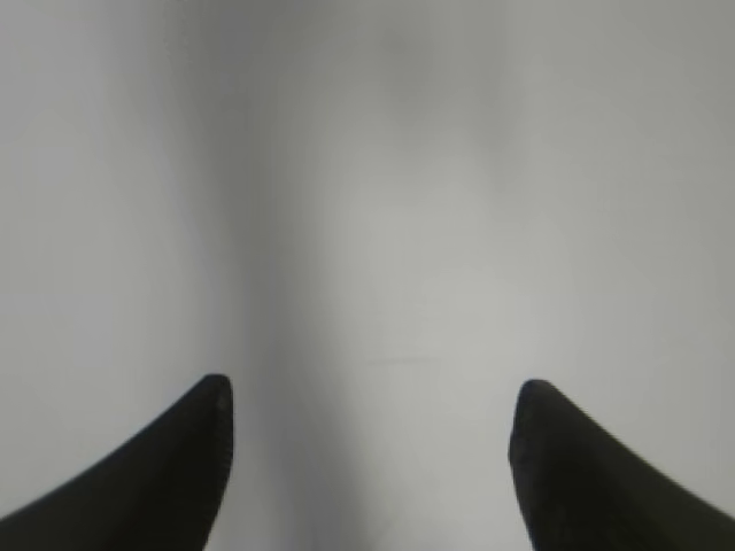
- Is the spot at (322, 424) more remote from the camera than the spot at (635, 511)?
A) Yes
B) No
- A
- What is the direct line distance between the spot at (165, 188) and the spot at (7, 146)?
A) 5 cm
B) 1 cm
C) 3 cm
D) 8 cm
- D
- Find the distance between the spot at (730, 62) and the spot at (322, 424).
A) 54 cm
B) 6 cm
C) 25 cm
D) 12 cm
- C
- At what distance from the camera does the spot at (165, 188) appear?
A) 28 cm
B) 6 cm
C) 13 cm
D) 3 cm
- A
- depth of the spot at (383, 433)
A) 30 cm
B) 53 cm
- A
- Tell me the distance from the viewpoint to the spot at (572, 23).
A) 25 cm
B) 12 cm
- A
